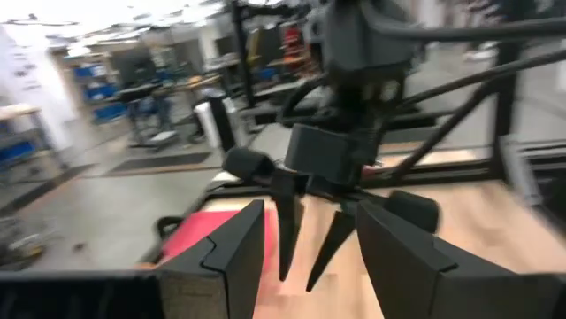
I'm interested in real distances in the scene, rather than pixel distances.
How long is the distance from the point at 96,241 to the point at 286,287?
97.69 inches

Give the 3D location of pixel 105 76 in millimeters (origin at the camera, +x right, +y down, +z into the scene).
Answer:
(-3131, -1485, 4939)

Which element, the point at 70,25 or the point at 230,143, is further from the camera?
the point at 70,25

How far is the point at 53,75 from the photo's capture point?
4.544 m

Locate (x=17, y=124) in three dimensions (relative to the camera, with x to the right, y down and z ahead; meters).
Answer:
(-3.377, -0.472, 3.568)

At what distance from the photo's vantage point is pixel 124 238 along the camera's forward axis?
2310mm

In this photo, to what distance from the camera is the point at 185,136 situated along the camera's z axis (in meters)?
4.670

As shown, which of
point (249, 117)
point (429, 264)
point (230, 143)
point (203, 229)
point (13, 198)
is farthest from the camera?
point (13, 198)

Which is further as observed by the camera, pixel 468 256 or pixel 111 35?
pixel 111 35

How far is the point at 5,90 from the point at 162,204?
3.401 meters

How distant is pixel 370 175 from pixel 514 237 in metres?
0.315

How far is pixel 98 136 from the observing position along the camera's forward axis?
5067 mm

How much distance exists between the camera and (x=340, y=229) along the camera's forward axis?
235mm

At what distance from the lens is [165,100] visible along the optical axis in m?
4.660

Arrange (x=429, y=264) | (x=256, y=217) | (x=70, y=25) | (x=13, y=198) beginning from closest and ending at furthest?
1. (x=429, y=264)
2. (x=256, y=217)
3. (x=13, y=198)
4. (x=70, y=25)

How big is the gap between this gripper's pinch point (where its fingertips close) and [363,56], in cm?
12.5

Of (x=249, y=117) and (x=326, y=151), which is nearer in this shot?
(x=326, y=151)

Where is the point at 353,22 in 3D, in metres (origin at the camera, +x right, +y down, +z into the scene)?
(0.045, -0.093, 0.191)

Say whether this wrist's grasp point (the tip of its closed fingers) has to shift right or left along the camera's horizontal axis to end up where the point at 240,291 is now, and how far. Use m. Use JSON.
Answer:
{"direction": "left", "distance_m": 0.021}

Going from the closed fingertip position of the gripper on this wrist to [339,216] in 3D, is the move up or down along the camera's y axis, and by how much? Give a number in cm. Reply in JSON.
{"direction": "down", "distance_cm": 2.6}

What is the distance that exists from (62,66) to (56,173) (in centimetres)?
190.3

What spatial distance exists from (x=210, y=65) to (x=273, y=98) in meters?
4.637

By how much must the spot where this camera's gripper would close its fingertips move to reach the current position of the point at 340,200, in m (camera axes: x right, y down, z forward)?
(0.037, 0.014, 0.134)

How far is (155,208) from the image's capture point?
2.713 metres

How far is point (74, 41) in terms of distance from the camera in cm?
462.4

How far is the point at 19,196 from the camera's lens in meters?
3.240

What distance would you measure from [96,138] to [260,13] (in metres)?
5.166
